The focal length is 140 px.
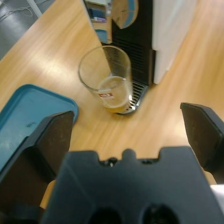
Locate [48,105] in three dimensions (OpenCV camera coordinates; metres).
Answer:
(-0.138, -0.014, 0.320)

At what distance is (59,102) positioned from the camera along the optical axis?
0.317 m

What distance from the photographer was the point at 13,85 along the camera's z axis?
0.368m

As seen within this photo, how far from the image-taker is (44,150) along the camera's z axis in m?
0.080

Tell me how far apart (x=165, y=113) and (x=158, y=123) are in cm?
2.4

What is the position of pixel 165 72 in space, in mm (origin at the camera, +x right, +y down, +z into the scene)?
(115, -85, 292)

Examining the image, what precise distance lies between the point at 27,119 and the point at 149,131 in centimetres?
25.9

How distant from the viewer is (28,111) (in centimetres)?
32.5

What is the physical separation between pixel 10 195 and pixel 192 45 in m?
0.380

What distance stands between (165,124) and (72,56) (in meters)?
0.280

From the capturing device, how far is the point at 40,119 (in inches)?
12.22

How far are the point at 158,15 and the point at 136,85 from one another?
5.17 inches

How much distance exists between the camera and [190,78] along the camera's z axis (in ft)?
0.901

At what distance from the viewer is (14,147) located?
0.298m

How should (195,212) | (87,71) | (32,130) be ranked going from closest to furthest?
1. (195,212)
2. (87,71)
3. (32,130)

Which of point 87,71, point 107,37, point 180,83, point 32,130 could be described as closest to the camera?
point 107,37

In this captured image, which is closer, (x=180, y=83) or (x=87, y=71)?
(x=87, y=71)

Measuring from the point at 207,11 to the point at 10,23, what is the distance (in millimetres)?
2274

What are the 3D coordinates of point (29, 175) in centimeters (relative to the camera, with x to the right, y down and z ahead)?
(-4.2, 3.2, 7.3)

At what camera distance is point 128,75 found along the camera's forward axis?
0.188 meters

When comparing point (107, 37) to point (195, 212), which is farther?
point (107, 37)

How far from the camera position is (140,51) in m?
0.197

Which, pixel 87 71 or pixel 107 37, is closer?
pixel 107 37
